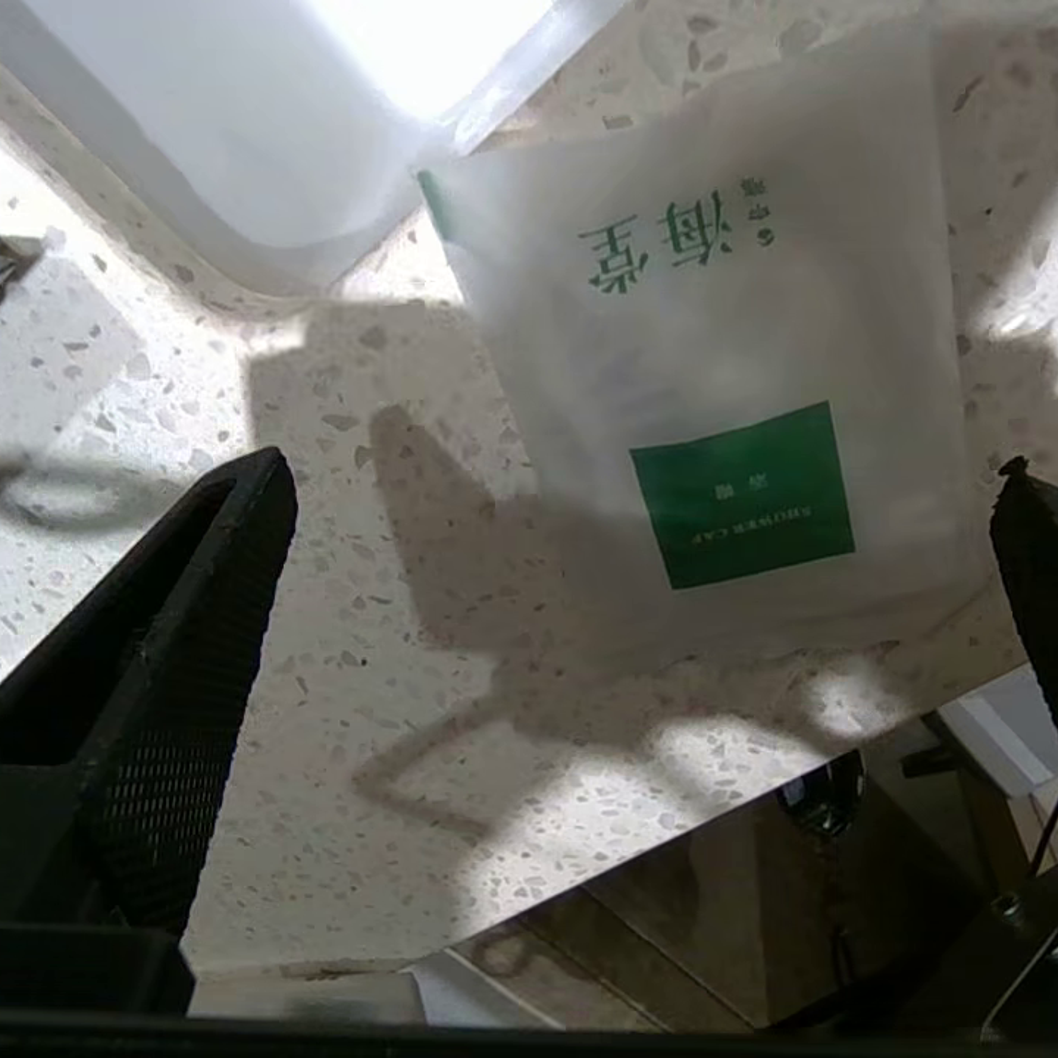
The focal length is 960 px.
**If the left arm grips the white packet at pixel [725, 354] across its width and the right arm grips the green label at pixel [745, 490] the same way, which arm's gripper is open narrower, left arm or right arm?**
right arm

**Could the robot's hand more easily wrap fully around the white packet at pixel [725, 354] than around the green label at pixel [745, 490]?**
no

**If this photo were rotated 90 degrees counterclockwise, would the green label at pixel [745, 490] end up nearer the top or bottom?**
top

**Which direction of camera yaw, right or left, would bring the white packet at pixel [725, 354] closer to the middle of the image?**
right

